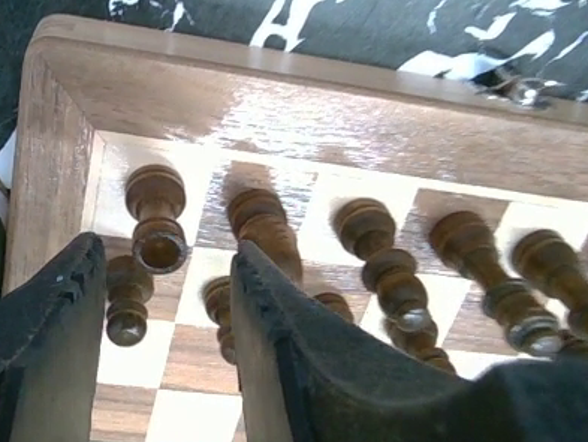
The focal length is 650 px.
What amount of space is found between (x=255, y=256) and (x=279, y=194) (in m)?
0.06

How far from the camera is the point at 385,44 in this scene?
0.20 meters

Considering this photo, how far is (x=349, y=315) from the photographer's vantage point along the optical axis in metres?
0.21

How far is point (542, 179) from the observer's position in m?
0.21

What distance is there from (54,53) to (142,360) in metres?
0.11

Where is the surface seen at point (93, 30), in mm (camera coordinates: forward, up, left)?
(164, 51, 53)

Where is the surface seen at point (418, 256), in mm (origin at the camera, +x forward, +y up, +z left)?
(212, -11, -37)

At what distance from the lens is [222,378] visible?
0.734 feet

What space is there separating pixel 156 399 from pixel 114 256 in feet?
0.20

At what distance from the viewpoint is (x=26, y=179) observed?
16.8 cm

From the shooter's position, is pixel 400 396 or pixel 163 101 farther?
pixel 163 101

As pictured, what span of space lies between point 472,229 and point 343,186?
0.04 meters

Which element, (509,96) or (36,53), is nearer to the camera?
(36,53)

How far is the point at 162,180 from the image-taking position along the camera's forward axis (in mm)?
176

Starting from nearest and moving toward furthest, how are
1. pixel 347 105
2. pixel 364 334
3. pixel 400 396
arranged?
pixel 400 396 → pixel 364 334 → pixel 347 105

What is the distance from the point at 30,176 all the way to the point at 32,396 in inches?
4.21

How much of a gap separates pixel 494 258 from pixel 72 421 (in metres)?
0.13

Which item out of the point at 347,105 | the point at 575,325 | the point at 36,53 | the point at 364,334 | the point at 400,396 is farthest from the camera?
the point at 575,325

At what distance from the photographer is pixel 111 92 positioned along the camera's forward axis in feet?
0.53

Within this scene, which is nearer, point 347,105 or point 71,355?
point 71,355

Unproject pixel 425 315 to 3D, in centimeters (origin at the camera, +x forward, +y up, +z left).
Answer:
(16.8, -2.3, -3.1)

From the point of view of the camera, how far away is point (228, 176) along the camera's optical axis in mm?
182

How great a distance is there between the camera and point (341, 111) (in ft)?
0.59
